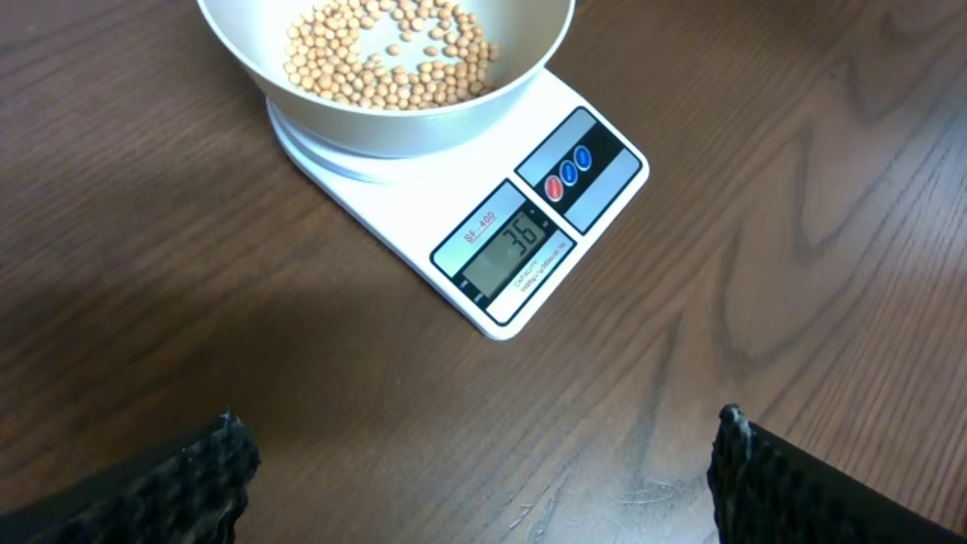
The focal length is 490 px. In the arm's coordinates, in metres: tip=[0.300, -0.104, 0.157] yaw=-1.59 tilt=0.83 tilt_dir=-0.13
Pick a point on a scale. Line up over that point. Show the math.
Scale: at (491, 210)
Going straight down, the gripper lands at: (446, 456)
Offset right in the image ≈ 0.020 m
Offset up in the image ≈ 0.127 m
Image right, in the arm's axes = (cos(yaw), sin(yaw)) = (cos(-1.59), sin(-1.59)) = (-0.019, -1.000)
Image up, in the arm's axes = (-sin(yaw), cos(yaw)) = (1.000, -0.019)
Move = offset right × image right + offset up × image up = 0.020 × (-0.019, -1.000) + 0.127 × (1.000, -0.019) = (0.127, -0.022) m
New position = tip + move = (0.300, -0.104) + (0.127, -0.022) = (0.427, -0.126) m
Length of the move = √(0.127² + (-0.022)²) = 0.129 m
Lined up already (within 0.02 m)? 0.129 ≥ 0.02, so no
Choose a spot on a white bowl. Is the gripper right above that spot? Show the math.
White bowl: at (525, 24)
Going straight down, the gripper lands at: (446, 456)
Offset right in the image ≈ 0.029 m
Offset up in the image ≈ 0.211 m
Image right, in the arm's axes = (cos(yaw), sin(yaw)) = (cos(-1.59), sin(-1.59)) = (-0.019, -1.000)
Image up, in the arm's axes = (-sin(yaw), cos(yaw)) = (1.000, -0.019)
Move = offset right × image right + offset up × image up = 0.029 × (-0.019, -1.000) + 0.211 × (1.000, -0.019) = (0.210, -0.033) m
New position = tip + move = (0.300, -0.104) + (0.210, -0.033) = (0.510, -0.137) m
Length of the move = √(0.210² + (-0.033)²) = 0.213 m
Lined up (within 0.02 m)? 0.213 ≥ 0.02, so no
